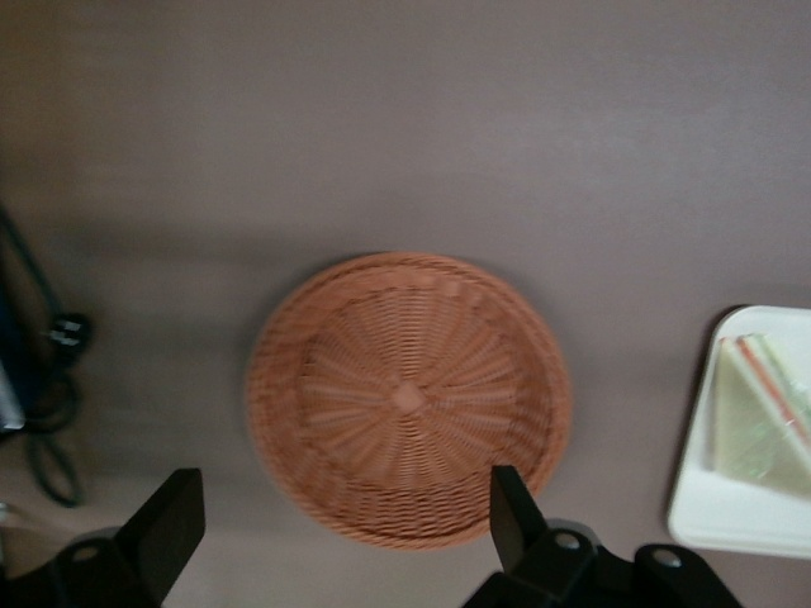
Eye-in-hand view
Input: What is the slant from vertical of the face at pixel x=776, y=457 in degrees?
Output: 88°
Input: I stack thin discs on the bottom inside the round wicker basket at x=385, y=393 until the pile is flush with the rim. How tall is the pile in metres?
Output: 0.042 meters
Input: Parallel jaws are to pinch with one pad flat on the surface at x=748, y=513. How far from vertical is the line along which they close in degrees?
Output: 2°
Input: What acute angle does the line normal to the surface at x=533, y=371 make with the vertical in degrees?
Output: 57°
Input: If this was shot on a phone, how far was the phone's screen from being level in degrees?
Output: 15°
